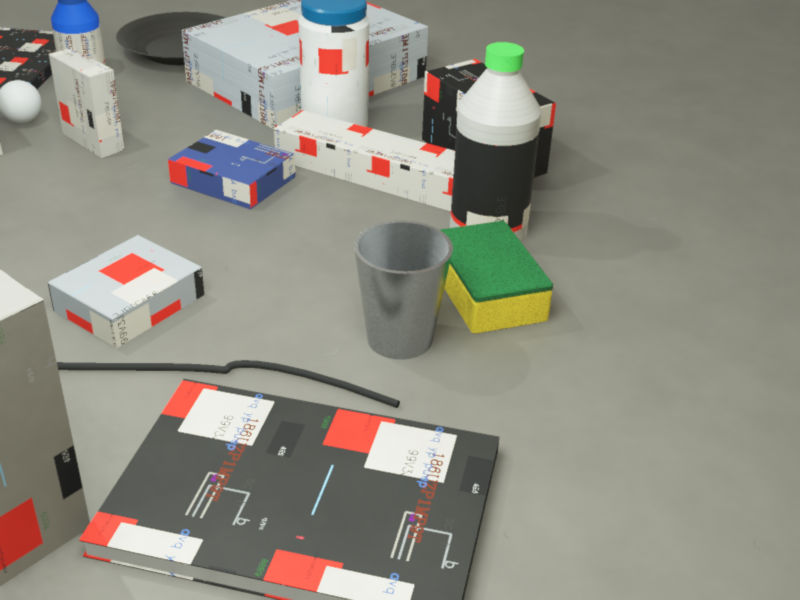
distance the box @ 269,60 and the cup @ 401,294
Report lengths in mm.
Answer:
roughly 444 mm
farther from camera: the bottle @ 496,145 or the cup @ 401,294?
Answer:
the bottle
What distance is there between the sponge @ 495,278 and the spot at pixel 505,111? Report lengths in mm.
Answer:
roughly 139 mm
